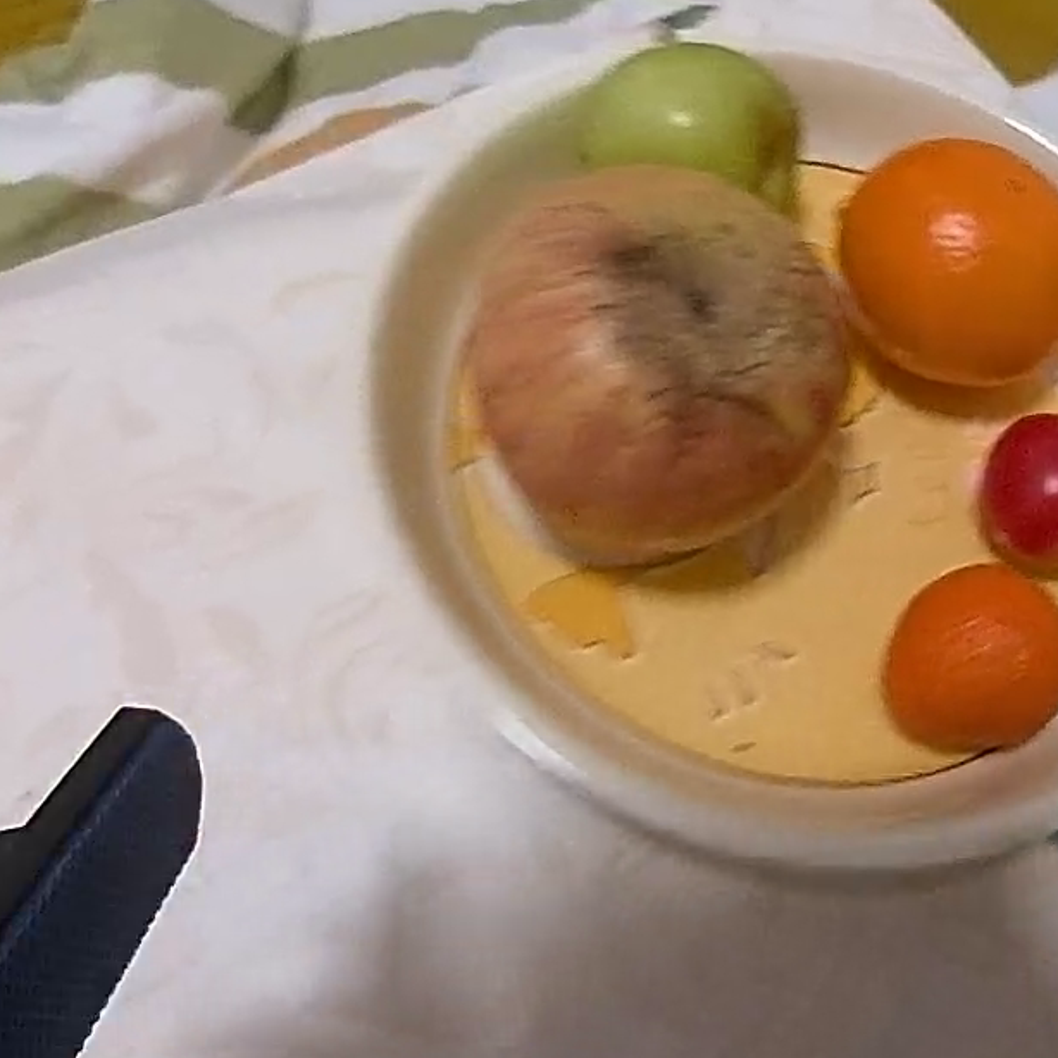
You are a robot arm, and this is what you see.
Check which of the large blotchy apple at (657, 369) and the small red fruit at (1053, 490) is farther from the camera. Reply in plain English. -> Of the two, the large blotchy apple at (657, 369) and the small red fruit at (1053, 490), the farther is the small red fruit.
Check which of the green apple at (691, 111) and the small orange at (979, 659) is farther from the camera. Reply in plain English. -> Of the two, the green apple at (691, 111) and the small orange at (979, 659), the farther is the green apple.
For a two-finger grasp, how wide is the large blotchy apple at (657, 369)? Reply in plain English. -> The physical width of the large blotchy apple at (657, 369) comes out to 6.9 cm.
